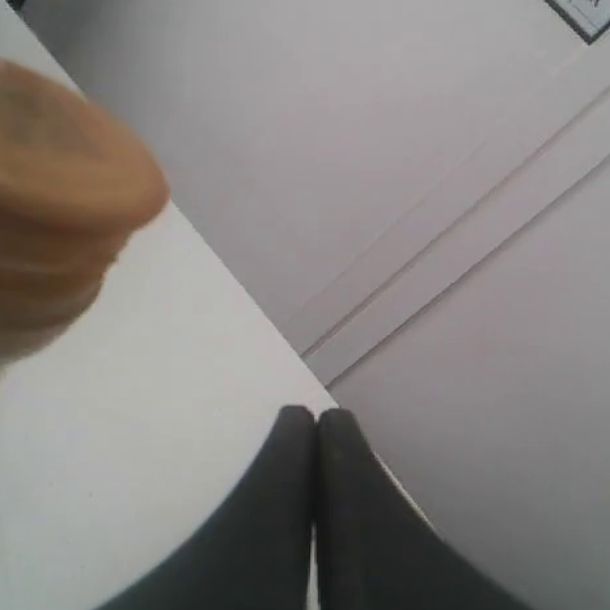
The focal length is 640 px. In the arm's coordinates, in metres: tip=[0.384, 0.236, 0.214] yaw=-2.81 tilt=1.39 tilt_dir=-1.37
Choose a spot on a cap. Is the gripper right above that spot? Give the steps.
Cap: pixel (11, 197)
Going straight down, the gripper lands: below the picture
Gap right in the picture ≈ -0.065 m
Gap up in the picture ≈ -0.008 m (measured parallel to the ground, though from here the point appears above the landing spot)
Picture right, in the arm's axes = (cos(yaw), sin(yaw)) = (cos(-2.81), sin(-2.81)) = (-0.946, -0.326)
Picture up, in the arm's axes = (-sin(yaw), cos(yaw)) = (0.326, -0.946)
Move = gap right × picture right + gap up × picture up = -0.065 × (-0.946, -0.326) + (-0.008) × (0.326, -0.946) = (0.059, 0.029) m
New position = tip + move = (0.384, 0.236) + (0.059, 0.029) = (0.443, 0.265) m
Length of the move = √(0.059² + 0.029²) = 0.066 m
Lined up (within 0.02 m)? 0.066 ≥ 0.02, so no
